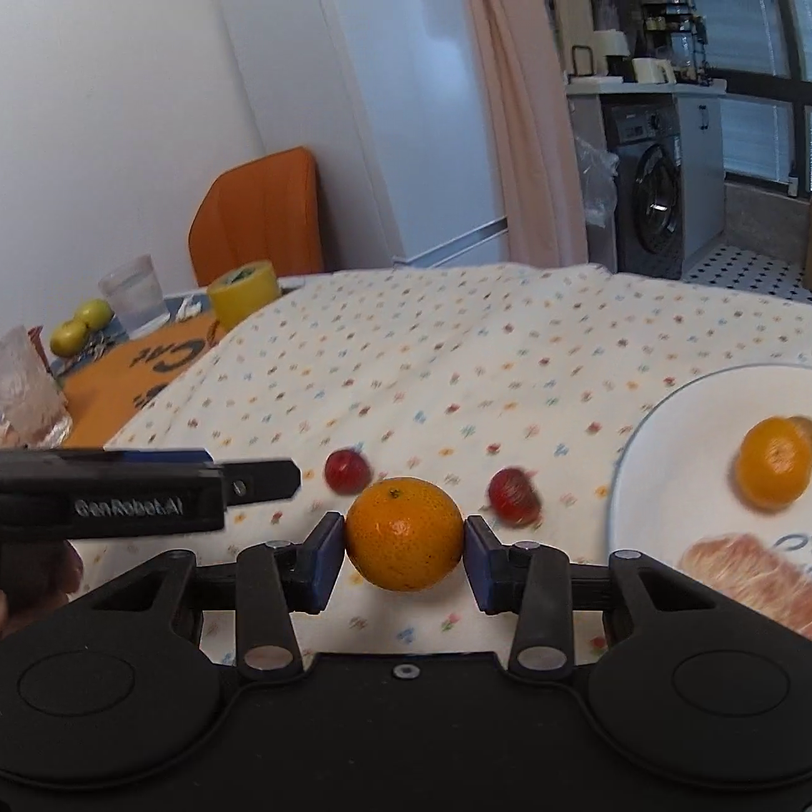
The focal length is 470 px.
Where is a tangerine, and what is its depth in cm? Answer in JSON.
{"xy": [401, 525], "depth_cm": 12.5}
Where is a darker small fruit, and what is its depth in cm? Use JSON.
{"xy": [516, 503], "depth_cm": 20.0}
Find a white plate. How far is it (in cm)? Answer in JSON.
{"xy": [672, 497], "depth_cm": 17.7}
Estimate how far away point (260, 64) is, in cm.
90.2
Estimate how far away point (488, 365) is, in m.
0.316
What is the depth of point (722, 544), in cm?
14.8
